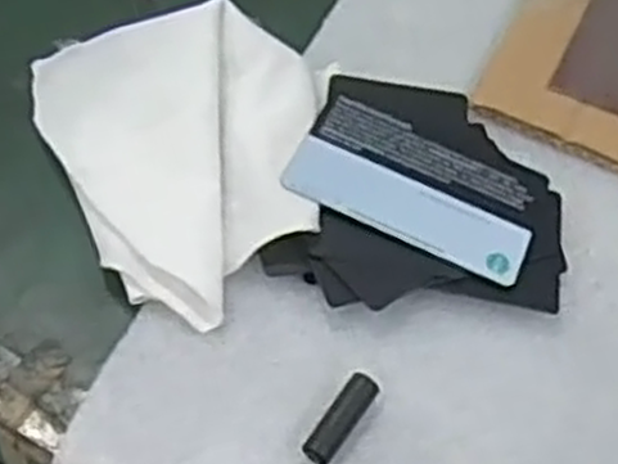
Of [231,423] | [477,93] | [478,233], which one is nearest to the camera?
[231,423]

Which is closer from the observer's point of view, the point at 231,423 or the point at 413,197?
the point at 231,423

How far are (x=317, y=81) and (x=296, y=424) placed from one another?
0.444 feet

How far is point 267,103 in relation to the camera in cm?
36.9

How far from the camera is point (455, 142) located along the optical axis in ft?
1.227

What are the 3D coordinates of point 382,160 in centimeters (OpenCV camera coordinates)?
(2.6, -2.6, 36.2)

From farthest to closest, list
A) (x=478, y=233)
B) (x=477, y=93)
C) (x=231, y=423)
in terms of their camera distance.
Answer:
(x=477, y=93) > (x=478, y=233) > (x=231, y=423)

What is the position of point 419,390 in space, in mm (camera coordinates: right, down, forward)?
(35, 50, 327)

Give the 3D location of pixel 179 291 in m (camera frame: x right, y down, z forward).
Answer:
(-0.042, 0.019, 0.329)

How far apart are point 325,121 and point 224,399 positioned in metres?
0.110

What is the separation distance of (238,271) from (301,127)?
6.1 centimetres

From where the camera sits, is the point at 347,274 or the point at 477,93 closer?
the point at 347,274

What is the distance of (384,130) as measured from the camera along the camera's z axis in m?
0.371

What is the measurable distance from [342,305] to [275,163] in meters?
0.057

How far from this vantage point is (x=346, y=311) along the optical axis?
33.9 cm

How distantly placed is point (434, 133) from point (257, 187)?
0.071 metres

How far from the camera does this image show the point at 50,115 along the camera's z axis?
0.365 meters

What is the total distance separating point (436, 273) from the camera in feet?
1.124

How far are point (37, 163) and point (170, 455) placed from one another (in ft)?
0.391

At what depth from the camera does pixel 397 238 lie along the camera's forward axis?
1.135 ft

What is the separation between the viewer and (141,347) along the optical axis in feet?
1.068

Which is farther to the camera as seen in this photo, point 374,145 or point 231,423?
point 374,145

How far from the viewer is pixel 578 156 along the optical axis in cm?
38.8
